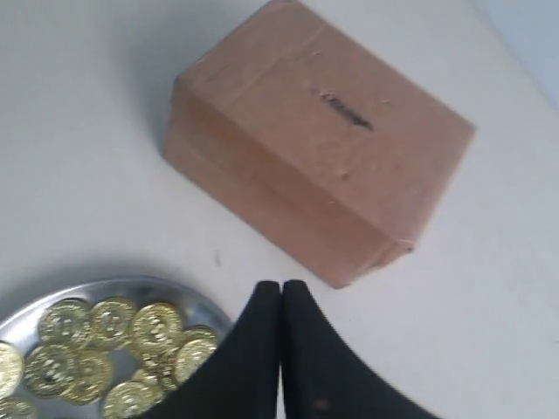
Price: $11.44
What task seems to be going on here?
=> Probably putting coins into a slotted box
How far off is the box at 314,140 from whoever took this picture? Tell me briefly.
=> Roughly 289 millimeters from the viewpoint.
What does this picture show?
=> A brown box with a slot in its top sits on a white surface near a silver plate of gold coins, with a dark gripper at the bottom edge.
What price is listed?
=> $11.44
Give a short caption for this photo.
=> Gold coins beside a slotted brown box
